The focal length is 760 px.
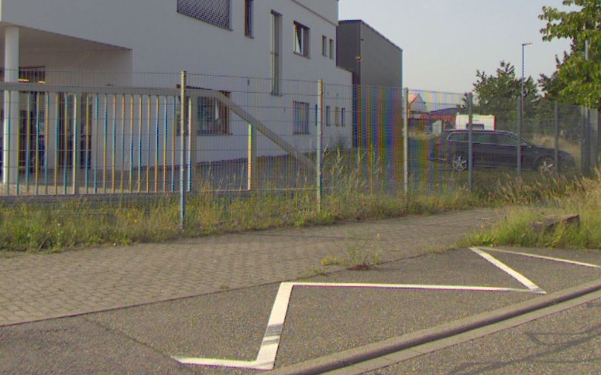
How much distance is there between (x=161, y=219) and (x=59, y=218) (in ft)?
5.01

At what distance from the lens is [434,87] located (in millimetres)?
14697

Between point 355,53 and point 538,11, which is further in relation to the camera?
point 355,53

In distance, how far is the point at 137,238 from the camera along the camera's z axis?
923 centimetres

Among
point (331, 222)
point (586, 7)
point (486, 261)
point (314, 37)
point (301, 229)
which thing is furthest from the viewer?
point (314, 37)

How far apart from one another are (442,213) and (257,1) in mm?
22150

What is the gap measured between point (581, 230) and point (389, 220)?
248cm

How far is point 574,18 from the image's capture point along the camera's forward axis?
513 inches

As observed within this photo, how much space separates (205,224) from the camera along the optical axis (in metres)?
10.1

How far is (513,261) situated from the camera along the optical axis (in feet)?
28.4

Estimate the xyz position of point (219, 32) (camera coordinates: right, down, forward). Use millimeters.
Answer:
(-3078, -5602, 28286)

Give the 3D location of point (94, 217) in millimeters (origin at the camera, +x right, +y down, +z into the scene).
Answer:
(-2707, 386, 9788)

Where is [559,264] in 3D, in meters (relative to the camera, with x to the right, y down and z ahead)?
(2.70, 0.76, 8.65)

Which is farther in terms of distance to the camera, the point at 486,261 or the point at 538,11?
the point at 538,11

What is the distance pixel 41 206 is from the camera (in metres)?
10.7

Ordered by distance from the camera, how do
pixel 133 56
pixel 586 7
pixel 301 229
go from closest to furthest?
pixel 301 229 → pixel 586 7 → pixel 133 56

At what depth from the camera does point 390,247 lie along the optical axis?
9181 millimetres

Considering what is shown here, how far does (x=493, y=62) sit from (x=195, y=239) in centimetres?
7491

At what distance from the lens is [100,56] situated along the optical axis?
21537mm

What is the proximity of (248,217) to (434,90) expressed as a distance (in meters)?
5.52

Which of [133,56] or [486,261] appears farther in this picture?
[133,56]

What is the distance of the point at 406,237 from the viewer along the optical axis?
9.90m

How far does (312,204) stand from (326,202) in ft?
0.92
